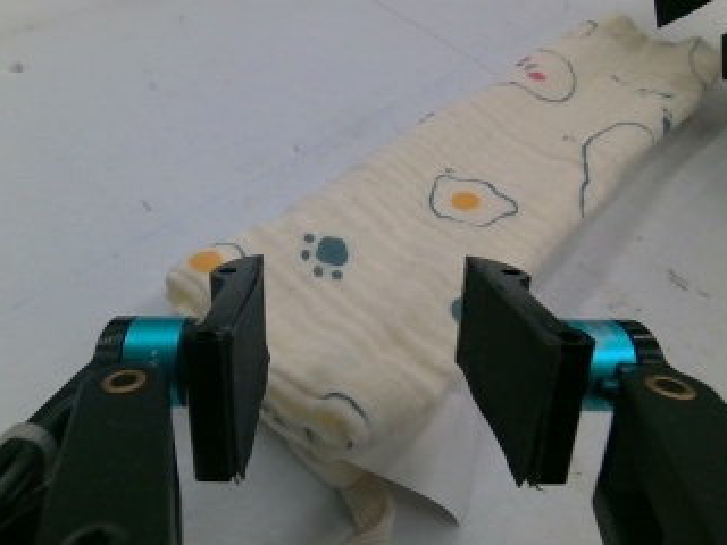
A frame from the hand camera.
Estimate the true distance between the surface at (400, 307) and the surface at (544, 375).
Roughly 2.6 inches
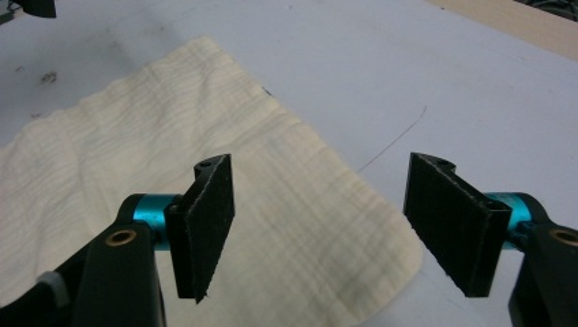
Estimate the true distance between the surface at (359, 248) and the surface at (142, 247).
Roughly 5.1 inches
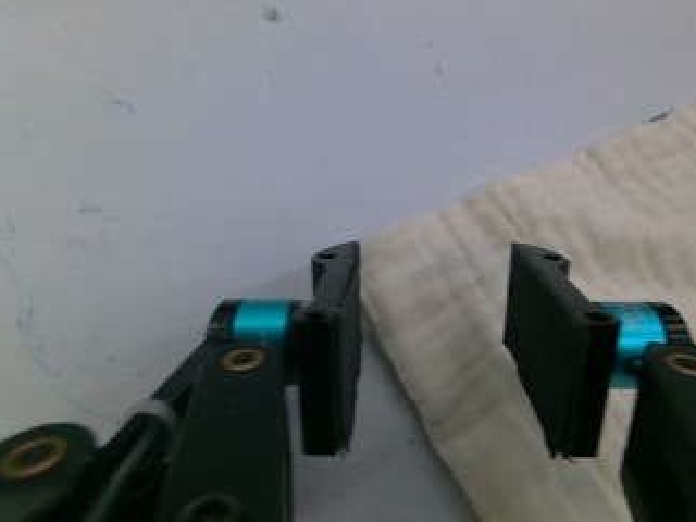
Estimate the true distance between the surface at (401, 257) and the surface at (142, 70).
Roughly 3.8 inches
